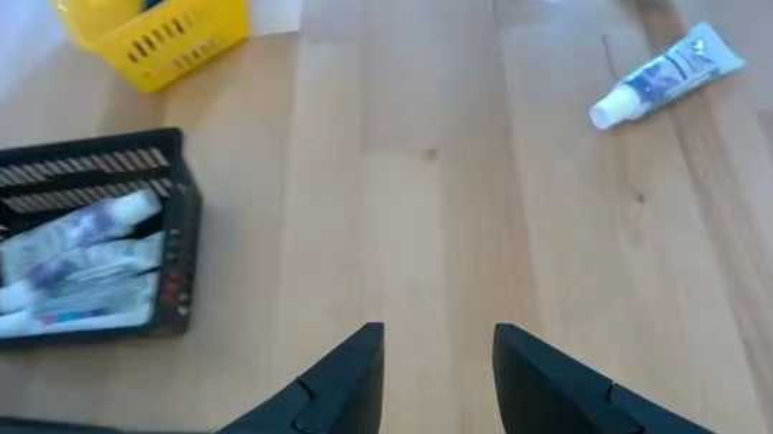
In the end effector's frame, what is the left/right and up/down move toward the yellow bin at <155, 43>, in mm? -> I'd say 166 mm to the left and 87 mm up.
In the end effector's frame, what is the left/right and up/down move toward the black bin at <3, 191>, in mm? -> I'd say 244 mm to the left and 2 mm up.
In the end effector's frame, what is the left/right and up/down move toward the small white toothpaste tube at <697, 62>, in mm? -> I'd say 169 mm to the right and 74 mm up.
